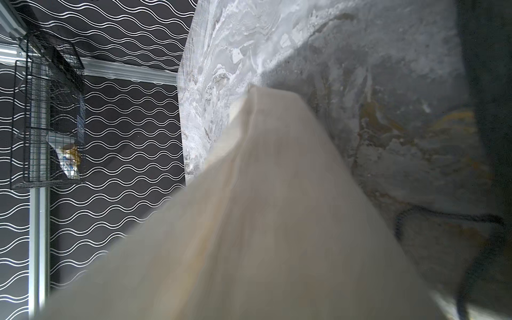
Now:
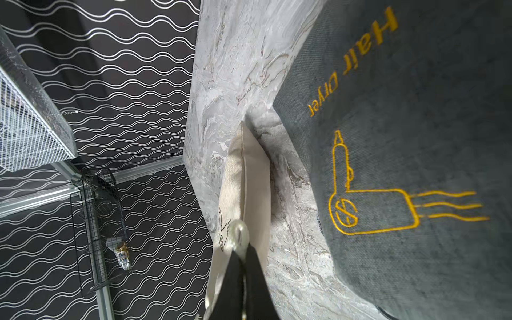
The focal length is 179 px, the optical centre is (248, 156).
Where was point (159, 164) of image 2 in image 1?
[146, 72]
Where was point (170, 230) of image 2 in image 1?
[140, 154]
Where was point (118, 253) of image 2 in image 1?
[62, 155]
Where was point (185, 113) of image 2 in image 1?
[193, 4]
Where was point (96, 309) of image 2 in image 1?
[27, 207]
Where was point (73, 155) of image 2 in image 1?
out of view
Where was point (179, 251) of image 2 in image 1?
[145, 180]
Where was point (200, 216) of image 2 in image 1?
[179, 152]
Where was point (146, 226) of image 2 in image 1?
[113, 138]
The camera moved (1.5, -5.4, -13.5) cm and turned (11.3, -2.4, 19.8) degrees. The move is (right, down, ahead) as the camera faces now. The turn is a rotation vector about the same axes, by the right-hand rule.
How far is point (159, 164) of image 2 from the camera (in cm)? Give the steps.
Same point in image 1: (146, 72)
Lens distortion: small, but non-square pixels can throw off triangulation
Estimated depth ≈ 87.6 cm
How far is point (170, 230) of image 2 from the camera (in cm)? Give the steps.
Same point in image 1: (140, 154)
Lens distortion: small
Without the rotation = (140, 154) rotated by (-11.3, 2.4, -19.8) degrees = (158, 225)
Disparity in x = 158 − 170 = -12 px
Pixels from centre = 158 − 248 = -90 px
Depth = (focal length × move right − pixels from centre × move ahead) ÷ disparity = (179 × 1.5 − (-90) × (-13.5)) ÷ (-12) = (268.5 − 1215) ÷ (-12) = -946.5 ÷ (-12) = 78.9 cm
